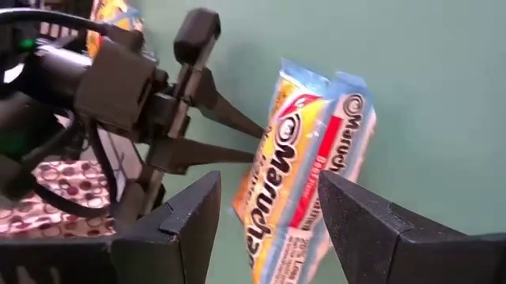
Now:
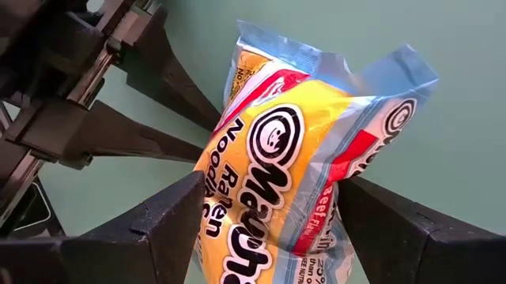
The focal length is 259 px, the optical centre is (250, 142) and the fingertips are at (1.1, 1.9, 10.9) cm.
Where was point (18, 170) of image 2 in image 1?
[152, 178]
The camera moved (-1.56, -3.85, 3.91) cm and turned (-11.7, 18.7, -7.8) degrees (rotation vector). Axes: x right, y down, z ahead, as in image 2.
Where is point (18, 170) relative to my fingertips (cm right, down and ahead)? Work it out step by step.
In image 1: (152, 178)
Lens distortion: small
Without the rotation = (152, 178) rotated by (11.7, -18.7, 7.8) degrees = (36, 103)
Shift in y = 103 − 170 = -67 px
Pixels from centre = 103 − 142 = -39 px
Depth = (focal length × move down − pixels from centre × move ahead) / shift = (259 × (-3.85) − (-39) × 3.91) / (-67) = (-997.15 − (-152.49)) / (-67) = -844.66 / (-67) = 12.6 cm
Right of the camera ≈ -11.5 cm
Down from the camera ≈ 1.4 cm
Offset = (right, down, depth) − fingertips = (-11.5, 1.4, 12.6) − (1.1, 1.9, 10.9) = (-12.6, -0.5, 1.7) cm
Between the fingers? no
